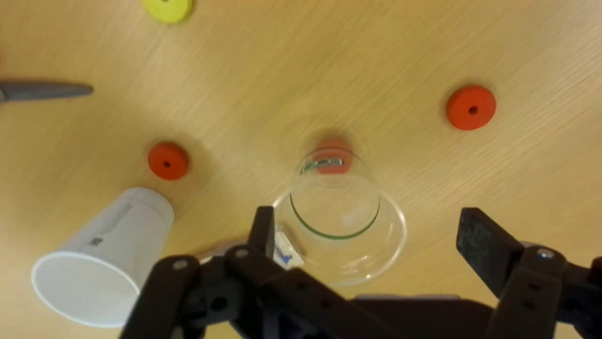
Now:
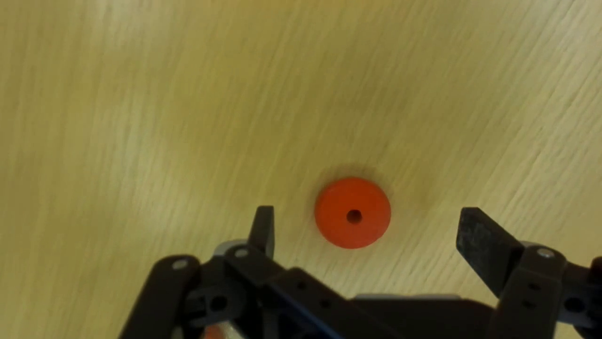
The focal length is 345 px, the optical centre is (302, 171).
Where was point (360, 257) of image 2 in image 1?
[454, 137]
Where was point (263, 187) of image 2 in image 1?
[426, 73]
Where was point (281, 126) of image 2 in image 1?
[458, 39]
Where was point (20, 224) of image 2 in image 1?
[265, 41]
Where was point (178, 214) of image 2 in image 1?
[366, 72]
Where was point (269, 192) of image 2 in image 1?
[427, 78]
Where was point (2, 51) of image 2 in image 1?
out of view
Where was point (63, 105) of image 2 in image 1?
out of view
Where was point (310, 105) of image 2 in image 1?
[482, 33]
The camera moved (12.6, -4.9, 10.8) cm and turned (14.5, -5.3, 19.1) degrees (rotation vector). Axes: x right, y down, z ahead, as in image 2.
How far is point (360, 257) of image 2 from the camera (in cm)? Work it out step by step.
Match in image 1: (454, 137)
Lens distortion: small
Corrected for the turn = (454, 137) rotated by (-14.5, 5.3, -19.1) degrees = (485, 168)
Disparity in x = 485 - 360 = 125 px
Pixels from centre = 485 - 302 = 183 px
Depth = (focal length * move right - pixels from centre * move ahead) / disparity = (345 * 12.6 - 183 * 10.8) / 125 = (4347 - 1976.4) / 125 = 2370.6 / 125 = 19.0 cm
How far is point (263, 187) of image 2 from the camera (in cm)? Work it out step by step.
Match in image 1: (426, 73)
Lens distortion: small
Corrected for the turn = (426, 73) rotated by (-14.5, 5.3, -19.1) degrees = (431, 120)
Disparity in x = 431 - 263 = 168 px
Pixels from centre = 431 - 302 = 129 px
Depth = (focal length * move right - pixels from centre * move ahead) / disparity = (345 * 12.6 - 129 * 10.8) / 168 = (4347 - 1393.2) / 168 = 2953.8 / 168 = 17.6 cm
